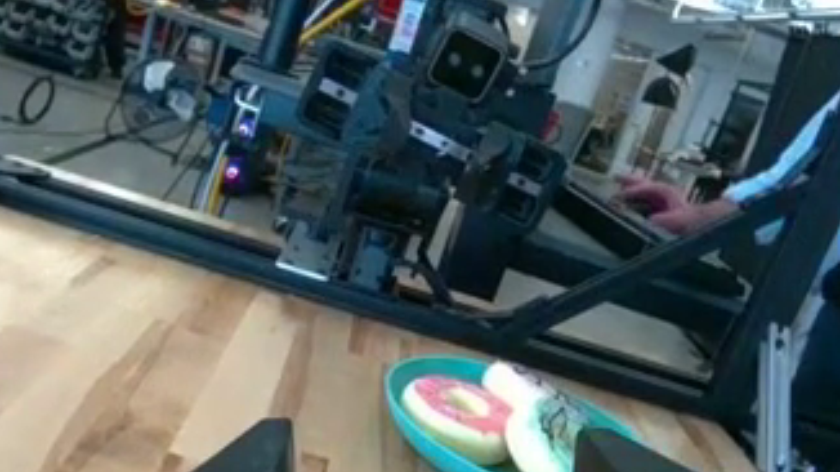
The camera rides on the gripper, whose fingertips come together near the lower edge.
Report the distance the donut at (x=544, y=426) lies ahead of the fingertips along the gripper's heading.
~36.7 centimeters
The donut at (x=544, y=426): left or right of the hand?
right
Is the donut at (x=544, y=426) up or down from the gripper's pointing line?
down
